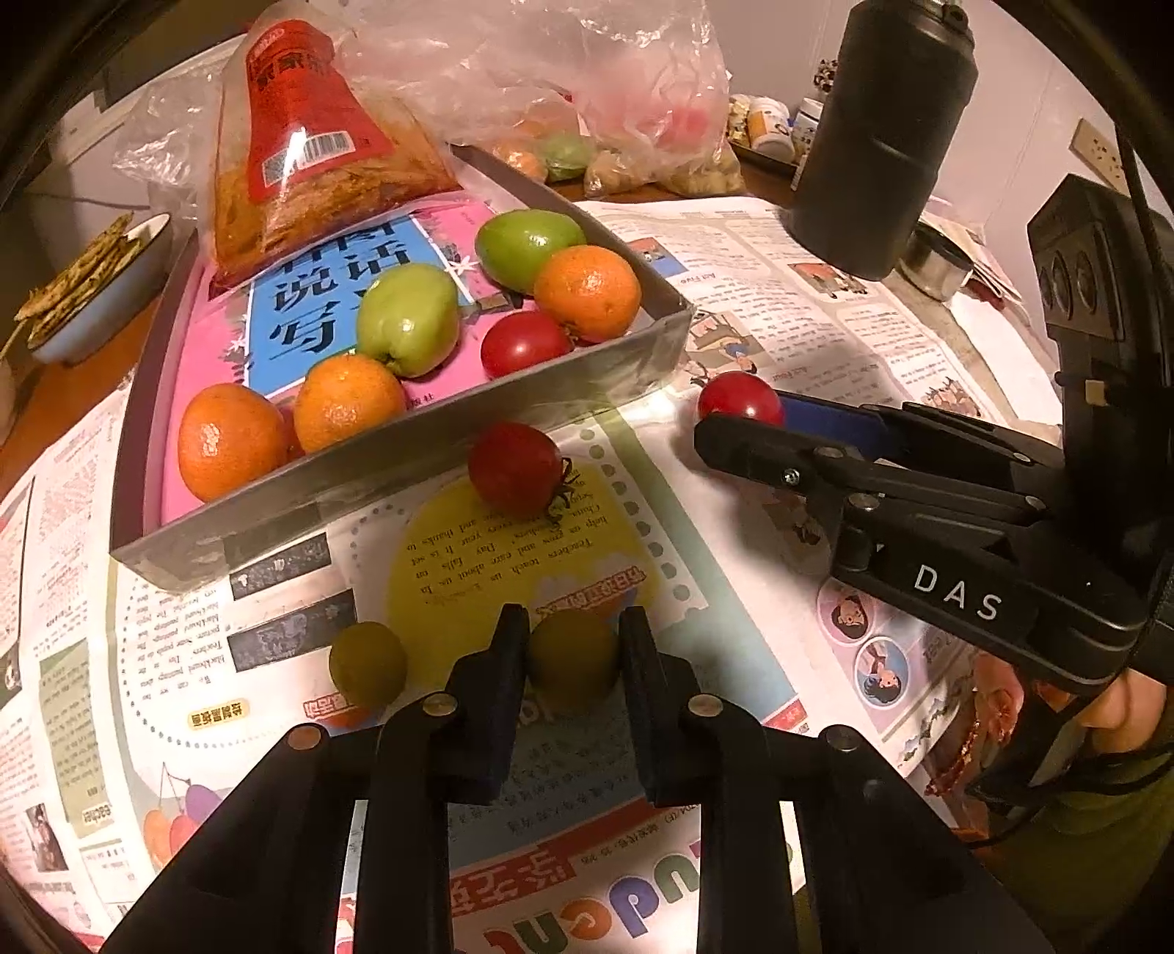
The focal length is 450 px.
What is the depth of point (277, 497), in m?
0.11
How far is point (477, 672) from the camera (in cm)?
9.0
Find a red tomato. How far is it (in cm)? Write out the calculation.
Location: (523, 339)
Edges: (480, 354), (560, 326)
Span in the image = sqrt((560 - 480)**2 + (354 - 326)**2) = 85 px
Physical span ~ 2.9 cm
Distance = focal length * physical span / span in the image = 450 * 2.9 / 85 = 15.4 cm
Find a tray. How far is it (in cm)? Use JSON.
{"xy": [425, 428], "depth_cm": 12.6}
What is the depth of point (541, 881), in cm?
9.2
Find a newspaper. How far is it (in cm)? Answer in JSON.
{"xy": [580, 846], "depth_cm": 9.8}
